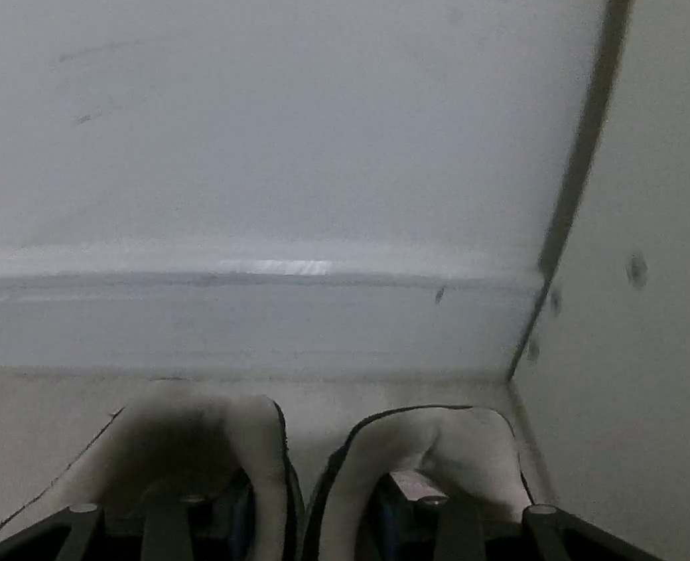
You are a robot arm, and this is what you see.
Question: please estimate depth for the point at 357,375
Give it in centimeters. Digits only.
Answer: 23.7

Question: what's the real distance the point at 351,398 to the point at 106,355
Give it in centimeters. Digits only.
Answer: 12.0

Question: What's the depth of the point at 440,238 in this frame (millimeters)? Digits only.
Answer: 211

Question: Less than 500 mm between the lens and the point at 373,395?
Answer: yes

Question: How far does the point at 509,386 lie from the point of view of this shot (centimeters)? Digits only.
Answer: 24.1

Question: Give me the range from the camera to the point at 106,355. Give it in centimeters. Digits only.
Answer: 21.5

